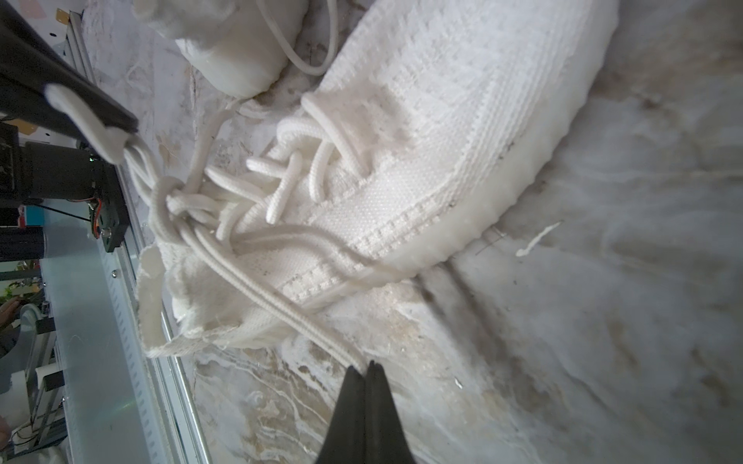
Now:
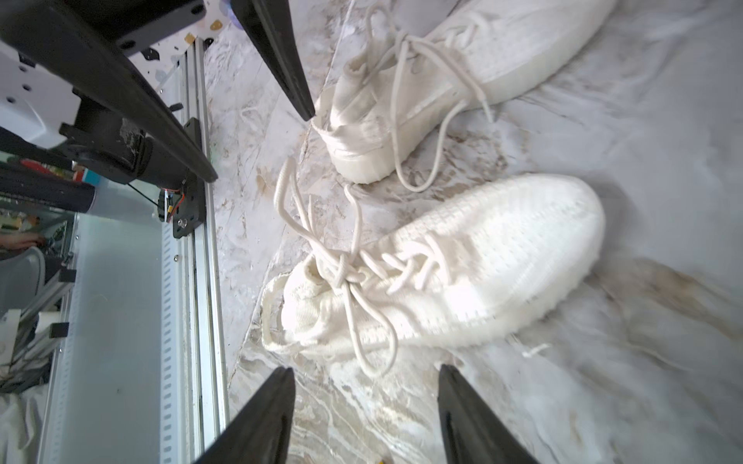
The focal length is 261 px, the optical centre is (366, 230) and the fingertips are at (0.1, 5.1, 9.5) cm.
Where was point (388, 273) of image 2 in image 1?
[264, 190]
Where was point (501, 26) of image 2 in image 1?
out of view
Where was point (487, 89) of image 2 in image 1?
out of view
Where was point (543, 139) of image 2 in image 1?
out of view
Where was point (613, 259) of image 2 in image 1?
[646, 30]
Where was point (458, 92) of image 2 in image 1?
out of view
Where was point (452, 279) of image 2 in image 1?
[367, 165]
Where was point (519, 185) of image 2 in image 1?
out of view
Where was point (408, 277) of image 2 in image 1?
[293, 183]
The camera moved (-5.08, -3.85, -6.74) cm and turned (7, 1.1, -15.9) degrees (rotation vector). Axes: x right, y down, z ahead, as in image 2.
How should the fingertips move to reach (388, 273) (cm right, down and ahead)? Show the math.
In image 1: (264, 190)
Lens distortion: small
With the camera's turn undone = (264, 190) rotated by (-7, -1.1, 15.9) degrees = (270, 195)
Parallax in x = 270 - 388 = -118 px
Pixels from centre = 270 - 366 = -96 px
Depth = (focal length · move right - pixels from centre · move ahead) / parallax = (261 · (-5.08) - (-96) · (-6.74)) / (-118) = (-1325.88 - 647.04) / (-118) = -1972.92 / (-118) = 16.7 cm
Right of the camera ≈ 1.5 cm
Down from the camera ≈ 2.6 cm
From the fingertips = (right, down, depth) - fingertips = (1.5, 2.6, 16.7) - (0.1, 5.1, 9.5) = (1.4, -2.5, 7.2) cm
Is that point where the fingertips would close? no
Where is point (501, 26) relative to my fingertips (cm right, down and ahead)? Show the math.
In image 1: out of view, so can't triangulate
Depth by eye ≈ 18.0 cm
Right of the camera ≈ 9.4 cm
Down from the camera ≈ -13.2 cm
From the fingertips = (right, down, depth) - fingertips = (9.4, -13.2, 18.0) - (0.1, 5.1, 9.5) = (9.3, -18.3, 8.5) cm
Is that point where the fingertips would close? no
